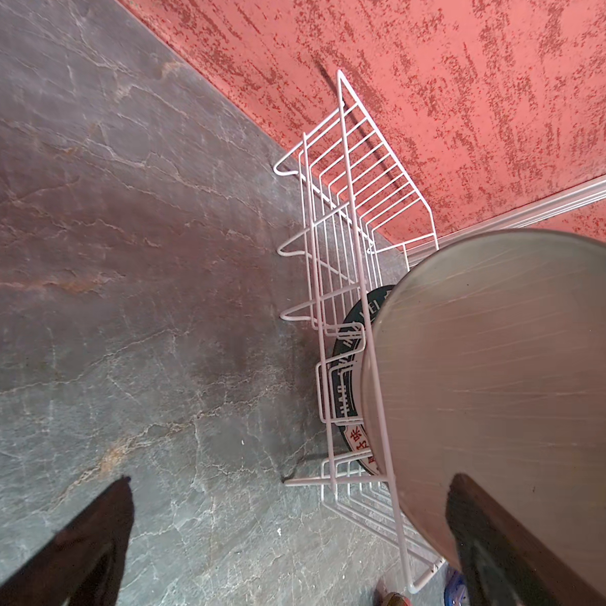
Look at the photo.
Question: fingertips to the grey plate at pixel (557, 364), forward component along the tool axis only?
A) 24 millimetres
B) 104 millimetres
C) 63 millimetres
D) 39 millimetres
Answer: B

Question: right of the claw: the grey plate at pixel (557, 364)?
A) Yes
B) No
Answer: A

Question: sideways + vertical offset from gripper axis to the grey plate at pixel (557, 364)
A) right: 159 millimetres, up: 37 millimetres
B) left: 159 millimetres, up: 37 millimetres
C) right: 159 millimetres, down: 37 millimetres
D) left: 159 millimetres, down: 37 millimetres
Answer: C

